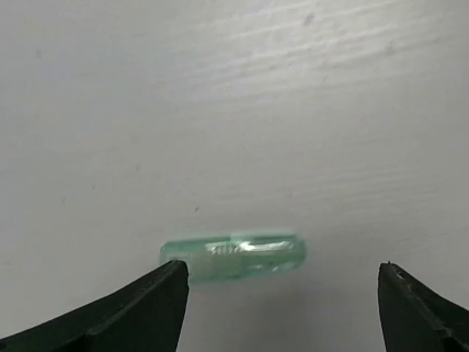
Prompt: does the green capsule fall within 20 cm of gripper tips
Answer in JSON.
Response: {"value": true}

